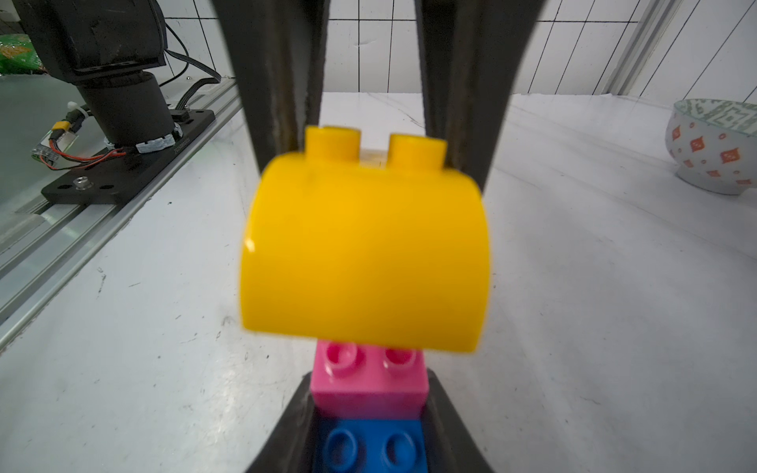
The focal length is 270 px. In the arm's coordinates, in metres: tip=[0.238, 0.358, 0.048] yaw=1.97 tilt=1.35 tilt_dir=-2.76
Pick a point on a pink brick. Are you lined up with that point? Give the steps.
Pink brick: pixel (369, 379)
Spot straight below the gripper: (363, 422)
Gap right in the picture ≈ -0.002 m
Gap up in the picture ≈ -0.011 m, after correcting for the viewing angle (in raw pixels, the point is above the landing spot)
Picture right, in the arm's axes = (cos(yaw), sin(yaw)) = (cos(1.97), sin(1.97)) = (-0.389, 0.921)
Picture up, in the arm's axes = (-sin(yaw), cos(yaw)) = (-0.921, -0.389)
Move = gap right * picture right + gap up * picture up = -0.002 * (-0.389, 0.921) + (-0.011) * (-0.921, -0.389) = (0.011, 0.002) m
Target = tip + move = (0.238, 0.358) + (0.011, 0.002) = (0.249, 0.360) m
Distance to move = sqrt(0.011^2 + 0.002^2) = 0.011 m
Lined up (within 0.02 m)? 0.011 < 0.02, so yes
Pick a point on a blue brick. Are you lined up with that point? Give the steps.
Blue brick: pixel (369, 446)
Spot straight below the gripper: (363, 422)
Gap right in the picture ≈ -0.001 m
Gap up in the picture ≈ -0.019 m
Picture right, in the arm's axes = (cos(yaw), sin(yaw)) = (cos(1.97), sin(1.97)) = (-0.389, 0.921)
Picture up, in the arm's axes = (-sin(yaw), cos(yaw)) = (-0.921, -0.389)
Move = gap right * picture right + gap up * picture up = -0.001 * (-0.389, 0.921) + (-0.019) * (-0.921, -0.389) = (0.018, 0.006) m
Target = tip + move = (0.238, 0.358) + (0.018, 0.006) = (0.256, 0.364) m
Distance to move = sqrt(0.018^2 + 0.006^2) = 0.019 m
Lined up (within 0.02 m)? 0.019 < 0.02, so yes
